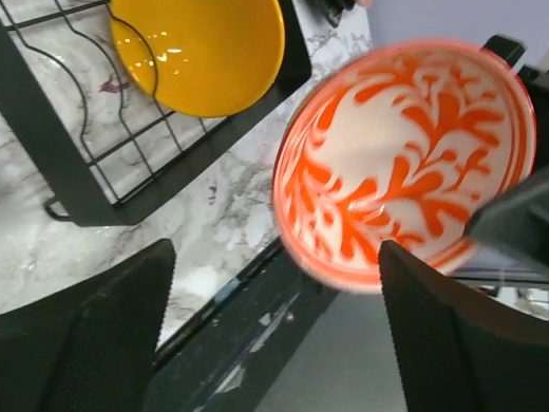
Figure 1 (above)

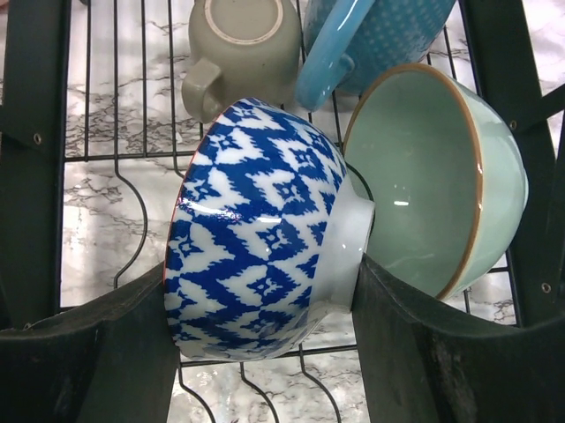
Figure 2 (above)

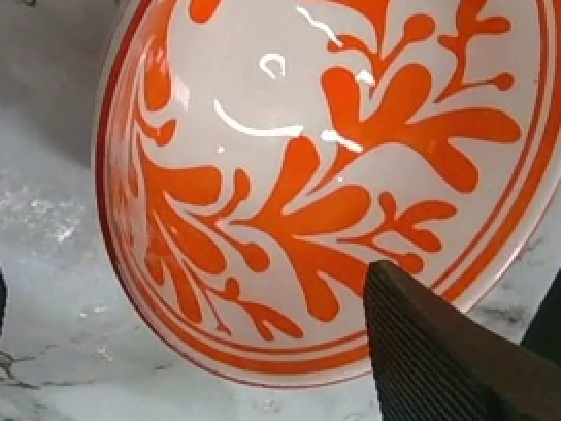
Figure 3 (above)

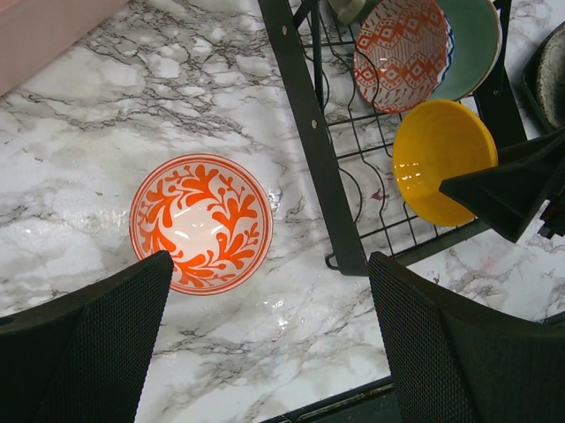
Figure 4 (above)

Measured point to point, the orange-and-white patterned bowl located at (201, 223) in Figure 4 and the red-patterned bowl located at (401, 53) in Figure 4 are 0.299 m apart.
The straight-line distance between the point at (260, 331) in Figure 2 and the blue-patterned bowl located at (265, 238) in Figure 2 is 0.031 m.
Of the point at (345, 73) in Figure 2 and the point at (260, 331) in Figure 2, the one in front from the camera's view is the point at (260, 331) in Figure 2.
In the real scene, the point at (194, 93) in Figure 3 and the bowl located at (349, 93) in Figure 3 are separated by 0.043 m, point to point.
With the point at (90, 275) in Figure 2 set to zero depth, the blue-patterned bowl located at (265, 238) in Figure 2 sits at -0.119 m.
